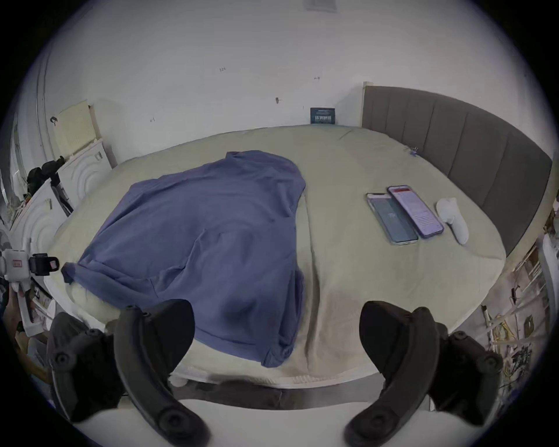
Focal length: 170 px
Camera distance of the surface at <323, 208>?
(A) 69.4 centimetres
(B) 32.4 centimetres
(B)
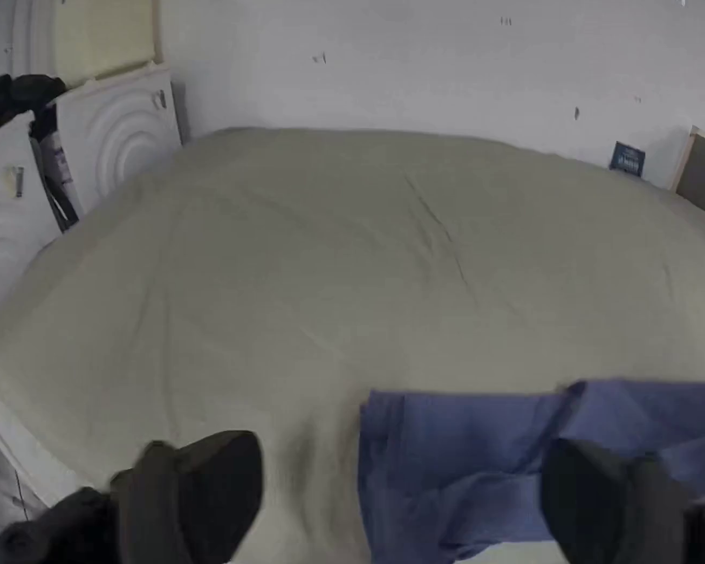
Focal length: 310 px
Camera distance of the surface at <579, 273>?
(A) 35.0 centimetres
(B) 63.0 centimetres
(A)
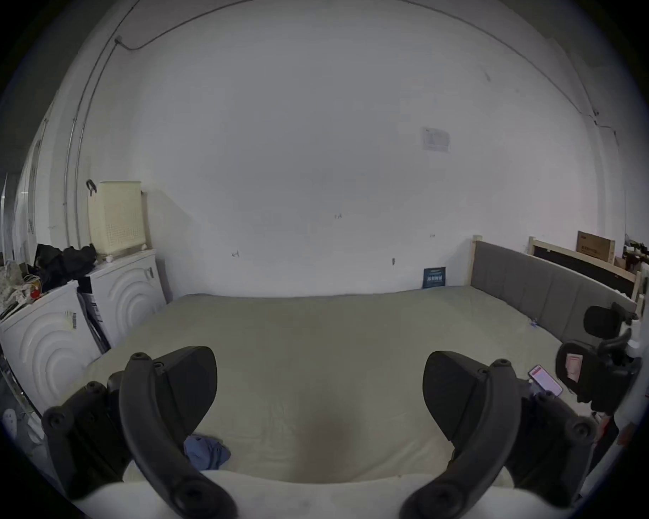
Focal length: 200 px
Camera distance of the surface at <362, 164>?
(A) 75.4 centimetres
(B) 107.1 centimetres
(B)
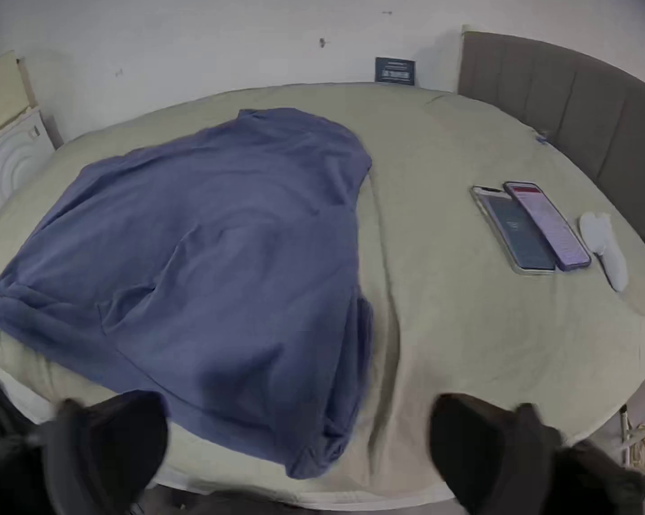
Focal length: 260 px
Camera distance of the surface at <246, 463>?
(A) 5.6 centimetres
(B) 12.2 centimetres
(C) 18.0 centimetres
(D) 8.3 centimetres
(B)
